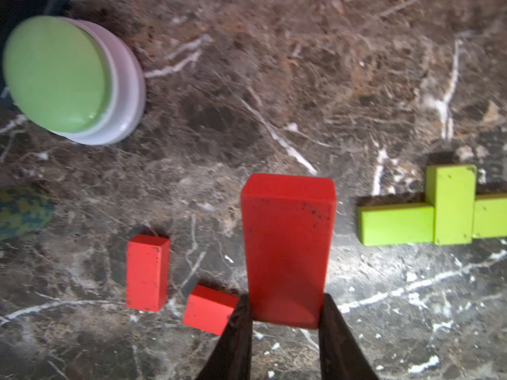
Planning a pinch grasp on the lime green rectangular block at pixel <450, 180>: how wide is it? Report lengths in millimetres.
approximately 33 millimetres
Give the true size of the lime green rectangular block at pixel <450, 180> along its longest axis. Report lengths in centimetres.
approximately 6.1 centimetres
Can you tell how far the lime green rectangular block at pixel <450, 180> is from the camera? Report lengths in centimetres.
approximately 16.6 centimetres
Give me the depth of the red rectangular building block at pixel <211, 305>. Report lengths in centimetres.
approximately 18.9 centimetres
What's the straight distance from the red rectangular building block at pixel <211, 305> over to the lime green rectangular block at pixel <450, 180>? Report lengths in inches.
approximately 8.7 inches
